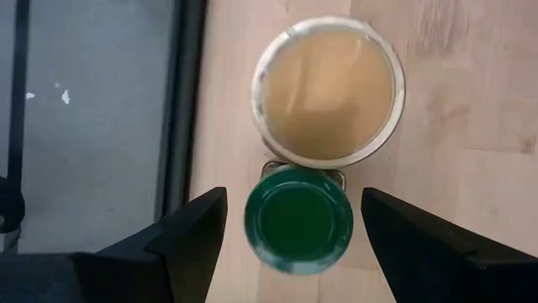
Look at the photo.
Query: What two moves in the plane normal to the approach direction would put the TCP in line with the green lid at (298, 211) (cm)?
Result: right: 0.1 / down: 0.3
